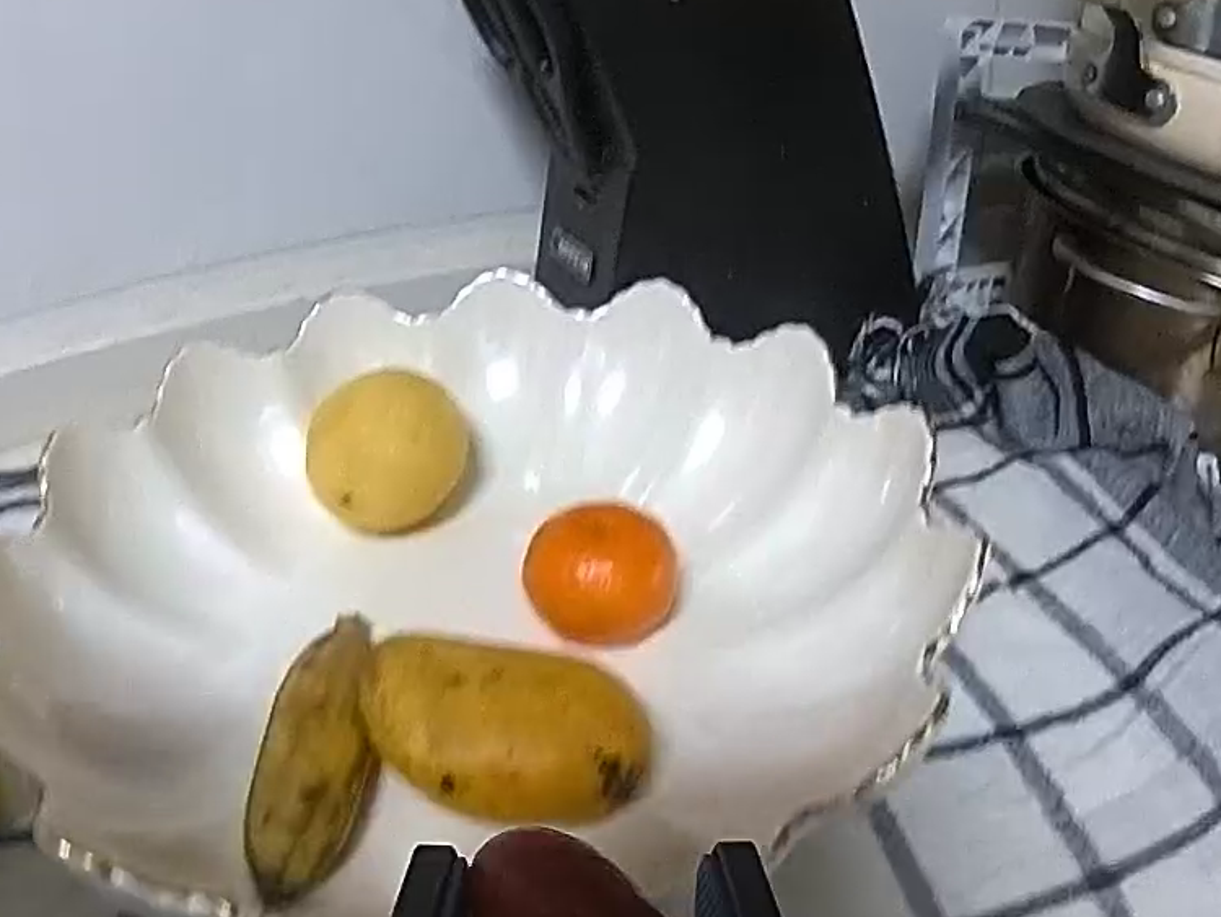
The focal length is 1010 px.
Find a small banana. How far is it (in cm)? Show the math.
Pixel: (316, 763)
Edges: (258, 746), (380, 772)
Size in the image = sqrt((380 - 258)^2 + (772 - 746)^2) = 125 px
True size ≈ 3.3 cm
Distance from the camera = focal length * true size / size in the image = 1010 * 3.3 / 125 = 26.7 cm
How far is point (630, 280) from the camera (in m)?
0.374
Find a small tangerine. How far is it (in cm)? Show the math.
Pixel: (601, 570)
Edges: (521, 575), (681, 575)
Size in the image = 681 - 521 = 160 px
True size ≈ 4.8 cm
Distance from the camera = focal length * true size / size in the image = 1010 * 4.8 / 160 = 30.3 cm
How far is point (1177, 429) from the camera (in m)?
0.362
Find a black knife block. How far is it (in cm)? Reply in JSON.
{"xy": [715, 95], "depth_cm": 33.2}
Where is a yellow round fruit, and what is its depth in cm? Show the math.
Pixel: (389, 448)
Edges: (308, 480), (471, 425)
Size in the image = sqrt((471 - 308)^2 + (480 - 425)^2) = 172 px
True size ≈ 5.9 cm
Distance from the camera = focal length * true size / size in the image = 1010 * 5.9 / 172 = 34.6 cm
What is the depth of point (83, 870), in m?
0.173
